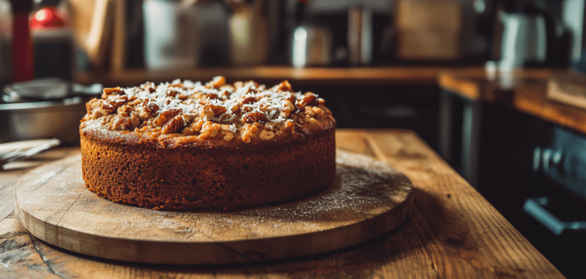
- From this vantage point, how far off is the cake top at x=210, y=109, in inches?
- I'd estimate 23 inches.
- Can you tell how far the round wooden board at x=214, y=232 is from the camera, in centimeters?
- That's 51 centimeters.
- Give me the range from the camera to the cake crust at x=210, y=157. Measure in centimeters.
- 57 centimeters or so.
